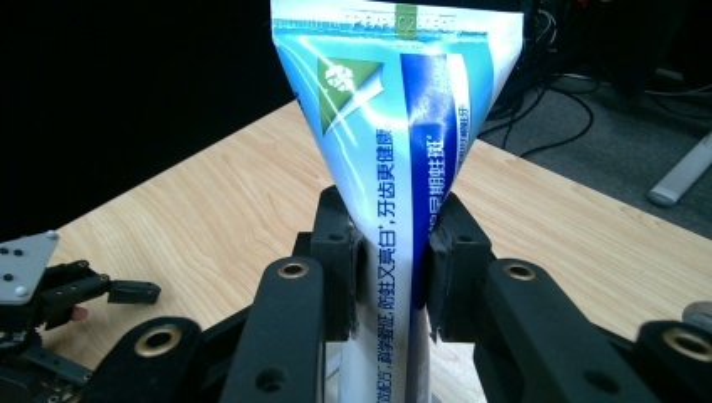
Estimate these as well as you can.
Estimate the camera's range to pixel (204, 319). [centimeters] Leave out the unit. 32.4
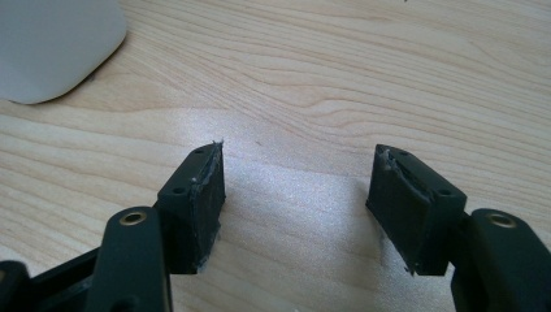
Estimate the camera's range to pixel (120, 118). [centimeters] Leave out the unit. 12.6
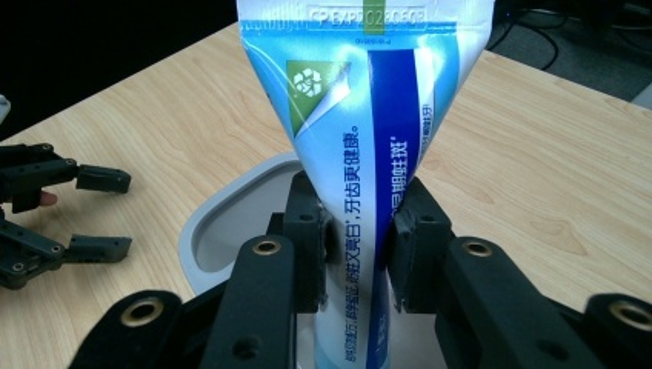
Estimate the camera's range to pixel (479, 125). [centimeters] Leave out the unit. 30.6
